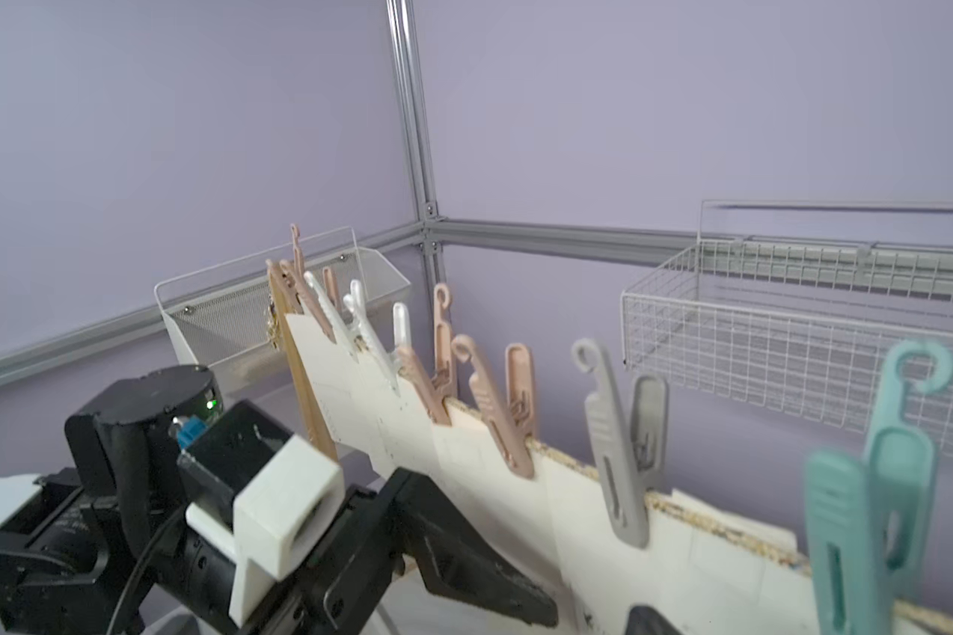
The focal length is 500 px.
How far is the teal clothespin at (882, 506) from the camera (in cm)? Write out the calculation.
Actual span: about 2.9 cm
Opposite edges: (805, 493), (930, 514)
Span in the image = sqrt((930 - 805)^2 + (514 - 493)^2) = 127 px
Distance = focal length * actual span / span in the image = 500 * 2.9 / 127 = 11.4 cm
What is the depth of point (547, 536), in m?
0.243
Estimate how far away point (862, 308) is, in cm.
47.2
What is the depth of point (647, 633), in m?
0.085
